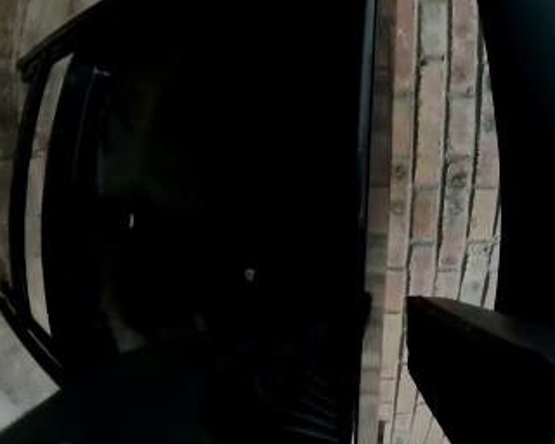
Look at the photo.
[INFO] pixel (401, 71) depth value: 36.9 cm
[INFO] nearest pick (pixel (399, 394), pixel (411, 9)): pixel (411, 9)
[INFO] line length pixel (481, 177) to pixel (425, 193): 11.1 cm
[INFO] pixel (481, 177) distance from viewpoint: 36.9 cm
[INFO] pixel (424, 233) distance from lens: 45.5 cm
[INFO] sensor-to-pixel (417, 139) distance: 39.9 cm
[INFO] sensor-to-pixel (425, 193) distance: 42.6 cm
